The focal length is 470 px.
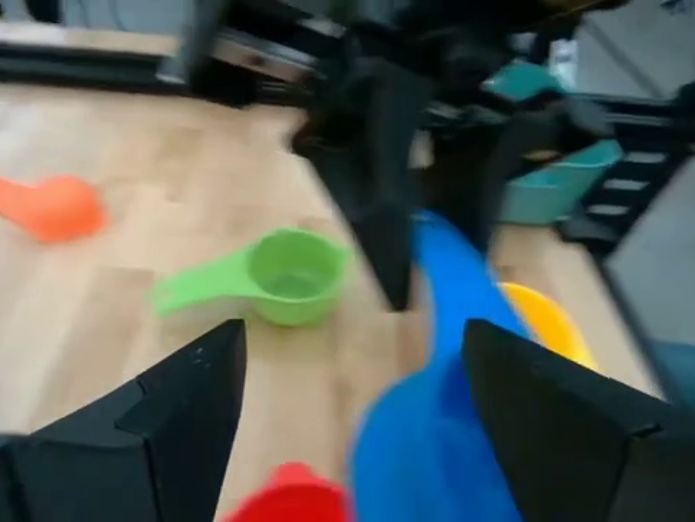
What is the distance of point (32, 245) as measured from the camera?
1.198ft

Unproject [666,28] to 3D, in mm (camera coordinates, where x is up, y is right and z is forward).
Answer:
(1553, 2122, 3292)

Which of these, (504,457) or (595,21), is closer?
(504,457)

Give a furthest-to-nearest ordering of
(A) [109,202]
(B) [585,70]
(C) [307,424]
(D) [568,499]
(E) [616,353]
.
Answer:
(B) [585,70], (A) [109,202], (E) [616,353], (C) [307,424], (D) [568,499]

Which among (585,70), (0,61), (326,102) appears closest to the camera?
(326,102)

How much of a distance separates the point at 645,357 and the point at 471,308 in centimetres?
30.0

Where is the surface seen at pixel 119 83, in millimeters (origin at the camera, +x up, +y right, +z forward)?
(214, -275, 545)

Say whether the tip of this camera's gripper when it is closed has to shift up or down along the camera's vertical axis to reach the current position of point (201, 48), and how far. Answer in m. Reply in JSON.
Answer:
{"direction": "up", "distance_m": 0.086}

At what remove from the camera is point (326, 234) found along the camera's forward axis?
423 millimetres

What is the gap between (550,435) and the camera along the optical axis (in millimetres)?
77

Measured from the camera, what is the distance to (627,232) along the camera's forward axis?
0.722 m

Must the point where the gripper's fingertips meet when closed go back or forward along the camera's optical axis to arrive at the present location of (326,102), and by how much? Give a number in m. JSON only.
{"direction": "forward", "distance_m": 0.052}

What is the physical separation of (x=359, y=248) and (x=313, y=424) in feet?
0.530

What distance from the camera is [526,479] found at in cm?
8.4

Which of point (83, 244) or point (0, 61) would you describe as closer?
point (83, 244)

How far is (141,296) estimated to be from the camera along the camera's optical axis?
1.133 feet

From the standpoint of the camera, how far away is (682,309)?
162.4 centimetres

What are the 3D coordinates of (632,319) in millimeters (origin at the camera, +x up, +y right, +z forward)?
(-48, 231, 399)

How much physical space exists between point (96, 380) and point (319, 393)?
14.6 cm

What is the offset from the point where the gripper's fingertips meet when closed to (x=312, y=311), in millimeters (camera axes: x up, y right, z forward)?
(-15, -27, 220)

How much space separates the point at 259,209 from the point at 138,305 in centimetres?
14.4

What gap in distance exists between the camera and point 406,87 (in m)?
0.157

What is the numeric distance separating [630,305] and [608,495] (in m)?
0.402

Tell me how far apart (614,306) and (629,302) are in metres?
0.016

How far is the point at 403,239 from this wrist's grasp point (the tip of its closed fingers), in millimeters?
62

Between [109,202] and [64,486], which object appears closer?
[64,486]

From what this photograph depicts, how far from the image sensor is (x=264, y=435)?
284 millimetres
